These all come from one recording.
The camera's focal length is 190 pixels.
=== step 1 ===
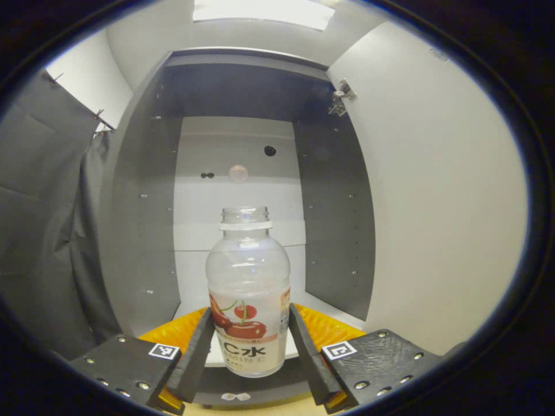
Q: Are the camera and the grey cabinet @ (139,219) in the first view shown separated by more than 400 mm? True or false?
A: False.
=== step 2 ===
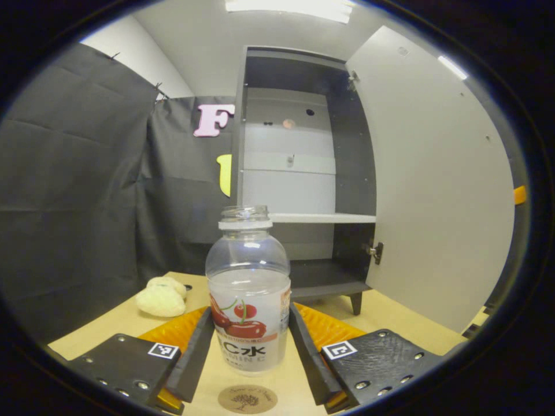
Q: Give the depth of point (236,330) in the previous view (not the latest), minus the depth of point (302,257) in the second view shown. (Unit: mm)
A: -577 mm.
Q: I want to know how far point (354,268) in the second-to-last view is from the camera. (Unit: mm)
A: 319 mm.
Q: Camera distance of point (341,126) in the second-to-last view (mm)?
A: 340 mm.
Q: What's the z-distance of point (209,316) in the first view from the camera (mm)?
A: 109 mm.
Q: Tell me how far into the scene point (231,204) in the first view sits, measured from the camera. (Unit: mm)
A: 489 mm.
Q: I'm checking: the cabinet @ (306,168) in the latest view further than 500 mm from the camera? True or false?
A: True.
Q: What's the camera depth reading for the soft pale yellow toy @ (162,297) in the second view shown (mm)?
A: 367 mm.
